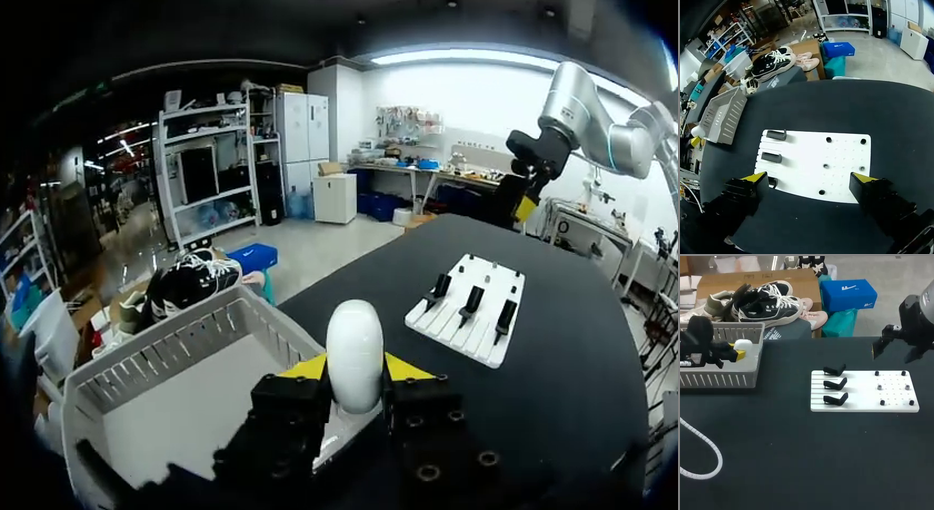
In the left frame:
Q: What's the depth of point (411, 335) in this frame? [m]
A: 0.30 meters.
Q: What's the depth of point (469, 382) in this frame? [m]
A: 0.22 meters.
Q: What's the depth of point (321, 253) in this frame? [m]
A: 2.29 meters.
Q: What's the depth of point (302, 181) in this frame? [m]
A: 3.37 meters.
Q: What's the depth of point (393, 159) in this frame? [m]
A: 3.09 meters.
